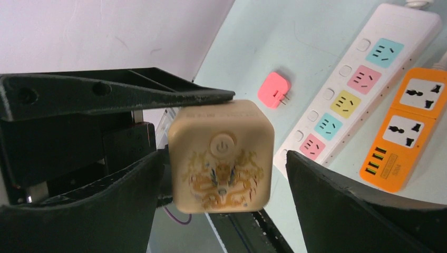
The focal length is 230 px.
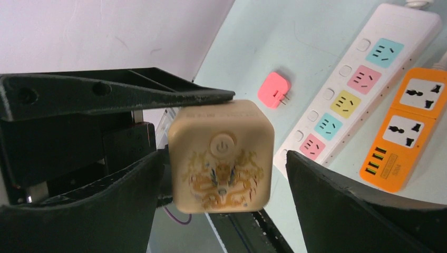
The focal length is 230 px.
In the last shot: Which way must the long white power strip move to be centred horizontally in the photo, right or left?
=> left
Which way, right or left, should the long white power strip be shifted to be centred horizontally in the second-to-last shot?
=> left
